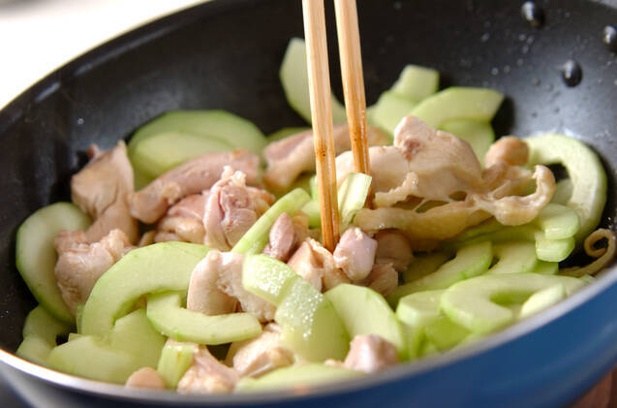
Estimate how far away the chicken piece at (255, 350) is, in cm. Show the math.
Edges: (225, 362), (280, 332)
Actual size ≈ 2.0 cm
Size in pixels = √((280 − 225)² + (362 − 332)²) = 63 px
Focal length ≈ 2090 px
Depth = focal length × actual size ÷ size in pixels = 2090 × 2.0 ÷ 63 = 66.3 cm
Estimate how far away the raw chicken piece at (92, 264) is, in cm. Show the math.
Edges: (122, 231), (63, 301)
Actual size ≈ 3.1 cm
Size in pixels = √((122 − 63)² + (301 − 231)²) = 92 px
Depth = focal length × actual size ÷ size in pixels = 2090 × 3.1 ÷ 92 = 70.4 cm
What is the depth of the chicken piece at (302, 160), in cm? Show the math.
Edges: (265, 181), (380, 129)
Actual size ≈ 4.7 cm
Size in pixels = √((380 − 265)² + (181 − 129)²) = 126 px
Depth = focal length × actual size ÷ size in pixels = 2090 × 4.7 ÷ 126 = 78.0 cm
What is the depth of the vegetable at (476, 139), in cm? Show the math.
Edges: (440, 126), (483, 161)
Actual size ≈ 2.1 cm
Size in pixels = √((483 − 440)² + (161 − 126)²) = 55 px
Depth = focal length × actual size ÷ size in pixels = 2090 × 2.1 ÷ 55 = 79.8 cm
